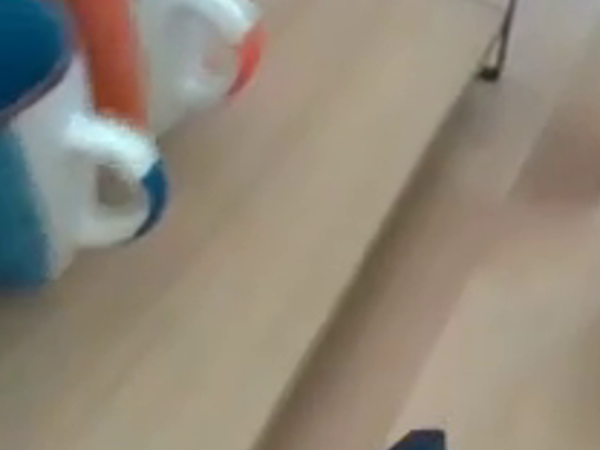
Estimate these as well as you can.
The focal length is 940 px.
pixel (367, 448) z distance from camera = 40.1 centimeters.
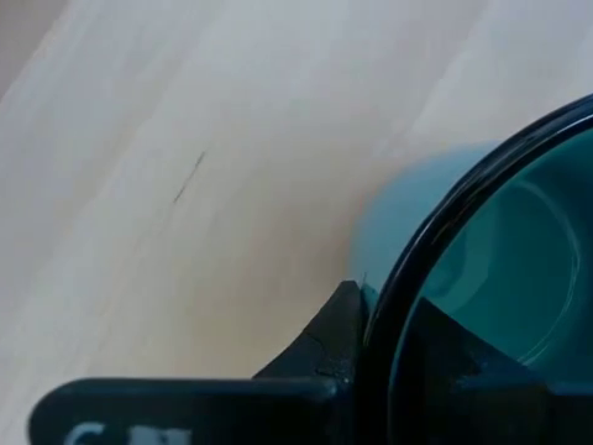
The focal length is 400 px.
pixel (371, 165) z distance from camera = 17.4 centimeters.
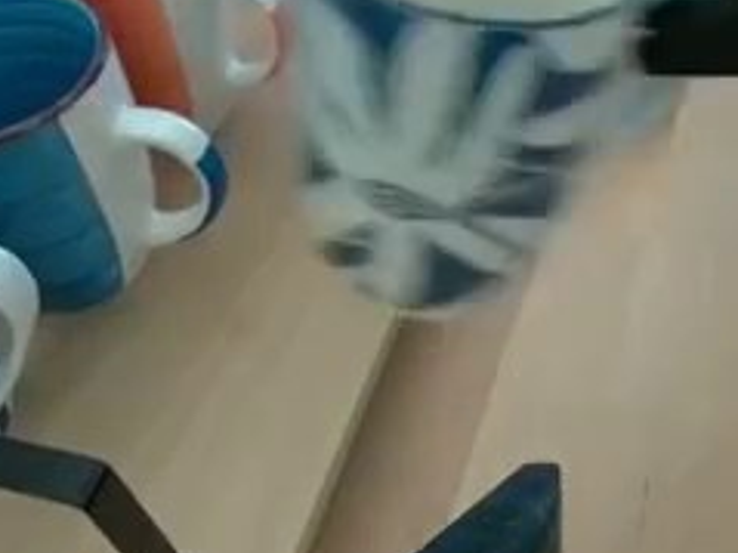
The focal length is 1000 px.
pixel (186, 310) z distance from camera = 42.2 centimeters.
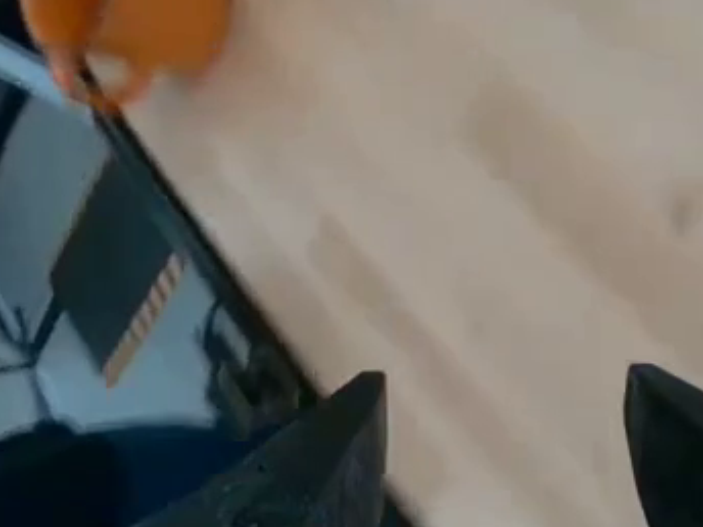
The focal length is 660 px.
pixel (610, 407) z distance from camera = 31.7 centimeters.
